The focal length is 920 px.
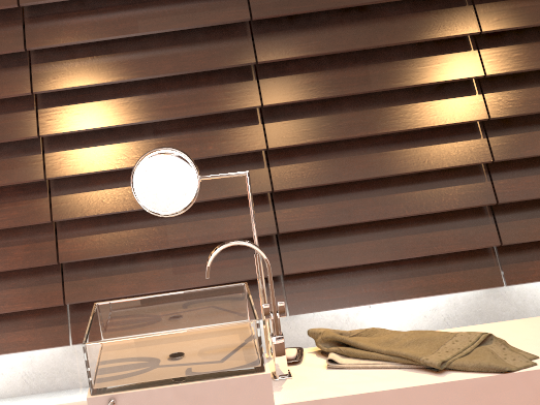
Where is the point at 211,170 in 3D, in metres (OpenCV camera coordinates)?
(-0.26, -0.14, 4.07)

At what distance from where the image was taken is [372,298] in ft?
13.8

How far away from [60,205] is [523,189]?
2061mm

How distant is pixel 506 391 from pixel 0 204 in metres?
2.53

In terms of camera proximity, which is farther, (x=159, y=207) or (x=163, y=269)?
(x=163, y=269)

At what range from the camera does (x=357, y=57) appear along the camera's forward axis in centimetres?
408

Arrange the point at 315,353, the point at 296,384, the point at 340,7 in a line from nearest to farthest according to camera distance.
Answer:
the point at 296,384 → the point at 315,353 → the point at 340,7

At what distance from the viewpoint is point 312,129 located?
4.05m

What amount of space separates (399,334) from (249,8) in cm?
208

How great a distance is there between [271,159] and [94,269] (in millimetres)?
934

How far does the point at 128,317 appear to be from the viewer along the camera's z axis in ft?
7.94

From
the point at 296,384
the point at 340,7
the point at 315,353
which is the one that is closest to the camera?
the point at 296,384

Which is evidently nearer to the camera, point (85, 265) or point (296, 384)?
point (296, 384)

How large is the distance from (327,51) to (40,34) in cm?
124

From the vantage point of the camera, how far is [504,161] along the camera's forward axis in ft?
13.9

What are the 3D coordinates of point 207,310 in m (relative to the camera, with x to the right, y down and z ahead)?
(-0.17, 0.29, 2.44)

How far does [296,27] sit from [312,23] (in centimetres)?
7

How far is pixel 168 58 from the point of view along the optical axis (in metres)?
3.94

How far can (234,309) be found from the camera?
2.45 metres

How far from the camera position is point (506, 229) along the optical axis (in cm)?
423

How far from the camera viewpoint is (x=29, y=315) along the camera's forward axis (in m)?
4.10

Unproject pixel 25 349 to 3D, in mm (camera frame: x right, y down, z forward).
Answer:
(-1093, 659, 4054)
